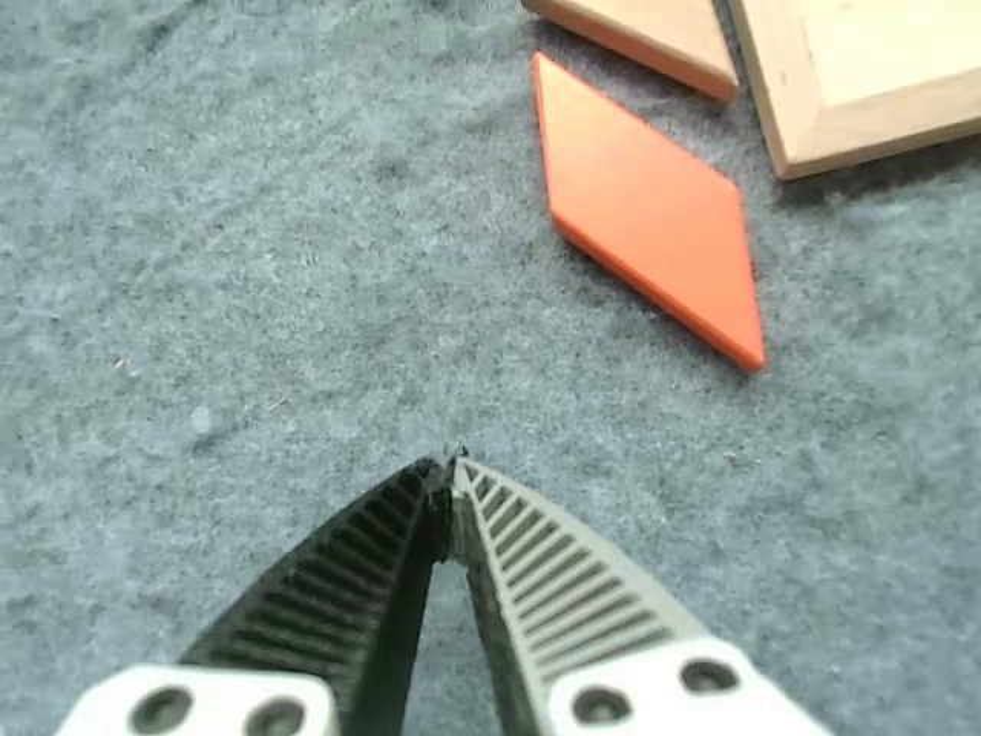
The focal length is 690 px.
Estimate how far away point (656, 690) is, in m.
0.072
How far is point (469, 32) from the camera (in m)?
0.149
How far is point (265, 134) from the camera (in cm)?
15.5
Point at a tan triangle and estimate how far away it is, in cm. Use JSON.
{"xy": [644, 31], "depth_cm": 13.4}
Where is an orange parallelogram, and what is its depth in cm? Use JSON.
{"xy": [652, 207], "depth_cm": 13.0}
